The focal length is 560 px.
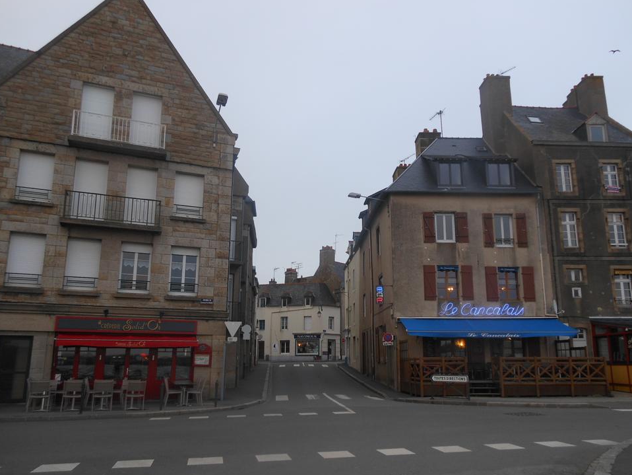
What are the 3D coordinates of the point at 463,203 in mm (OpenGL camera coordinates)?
(6676, 1521, -25158)

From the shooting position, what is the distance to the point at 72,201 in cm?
1909

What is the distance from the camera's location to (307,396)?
72.9 feet

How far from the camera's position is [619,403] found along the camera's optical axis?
17689 mm

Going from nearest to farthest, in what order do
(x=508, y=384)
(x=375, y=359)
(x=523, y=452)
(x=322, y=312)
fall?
(x=523, y=452) → (x=508, y=384) → (x=375, y=359) → (x=322, y=312)

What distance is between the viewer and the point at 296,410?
53.4ft

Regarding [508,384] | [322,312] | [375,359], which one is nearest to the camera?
[508,384]

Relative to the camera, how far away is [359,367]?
1425 inches

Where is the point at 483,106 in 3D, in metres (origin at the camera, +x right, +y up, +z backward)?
(9.31, 7.30, -30.94)

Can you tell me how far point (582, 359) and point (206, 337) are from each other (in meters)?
14.0

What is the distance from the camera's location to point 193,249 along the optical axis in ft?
67.1

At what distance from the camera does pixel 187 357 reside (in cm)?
1969

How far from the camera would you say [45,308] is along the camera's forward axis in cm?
1804

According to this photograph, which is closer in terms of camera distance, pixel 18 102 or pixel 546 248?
pixel 18 102

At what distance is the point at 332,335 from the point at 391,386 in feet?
114

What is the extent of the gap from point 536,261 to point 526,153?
17.9ft

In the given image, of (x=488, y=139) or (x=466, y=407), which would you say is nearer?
(x=466, y=407)

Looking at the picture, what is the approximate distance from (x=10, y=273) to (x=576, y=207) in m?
23.1

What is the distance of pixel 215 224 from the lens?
20.8 meters

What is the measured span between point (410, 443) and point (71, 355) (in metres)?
13.0

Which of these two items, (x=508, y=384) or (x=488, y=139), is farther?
(x=488, y=139)

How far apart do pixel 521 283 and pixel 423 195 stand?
5761 millimetres

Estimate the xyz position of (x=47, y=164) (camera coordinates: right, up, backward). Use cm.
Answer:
(-915, 249, -1910)
